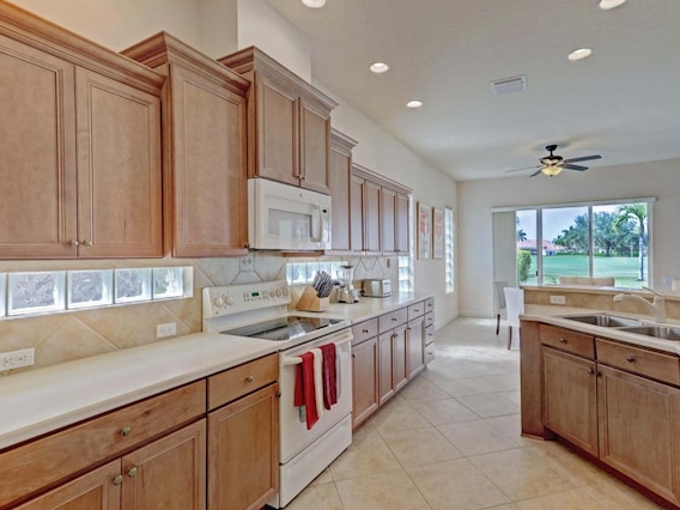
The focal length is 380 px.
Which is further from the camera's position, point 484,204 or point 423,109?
point 484,204

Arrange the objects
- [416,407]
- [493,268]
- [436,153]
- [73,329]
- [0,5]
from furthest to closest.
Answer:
1. [493,268]
2. [436,153]
3. [416,407]
4. [73,329]
5. [0,5]

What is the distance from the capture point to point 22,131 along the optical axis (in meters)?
1.41

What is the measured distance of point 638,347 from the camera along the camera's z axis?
202 cm

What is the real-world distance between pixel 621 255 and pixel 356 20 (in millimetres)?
6606

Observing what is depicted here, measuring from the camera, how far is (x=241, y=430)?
1.83 m

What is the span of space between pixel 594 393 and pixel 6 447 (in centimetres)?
280

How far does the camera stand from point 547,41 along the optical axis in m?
2.85

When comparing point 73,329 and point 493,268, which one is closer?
point 73,329

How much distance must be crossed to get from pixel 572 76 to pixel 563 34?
0.77 m

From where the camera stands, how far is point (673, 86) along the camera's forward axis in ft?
11.6

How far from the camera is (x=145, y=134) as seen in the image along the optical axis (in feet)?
6.04

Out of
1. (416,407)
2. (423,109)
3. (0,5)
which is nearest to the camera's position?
(0,5)

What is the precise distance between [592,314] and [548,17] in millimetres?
2179

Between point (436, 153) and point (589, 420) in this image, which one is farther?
point (436, 153)

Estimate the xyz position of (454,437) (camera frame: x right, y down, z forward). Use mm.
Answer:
(869, 1382, 2820)

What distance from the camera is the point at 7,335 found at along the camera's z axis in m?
1.57

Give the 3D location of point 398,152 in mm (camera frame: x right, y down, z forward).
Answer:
(835, -1457, 5342)

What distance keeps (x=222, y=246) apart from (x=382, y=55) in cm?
213

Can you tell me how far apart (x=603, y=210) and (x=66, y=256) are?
8.03 m

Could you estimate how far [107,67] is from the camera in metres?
1.67

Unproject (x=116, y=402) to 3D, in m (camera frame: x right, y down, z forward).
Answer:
(-0.76, 0.50, 1.32)

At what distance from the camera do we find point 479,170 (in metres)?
7.16
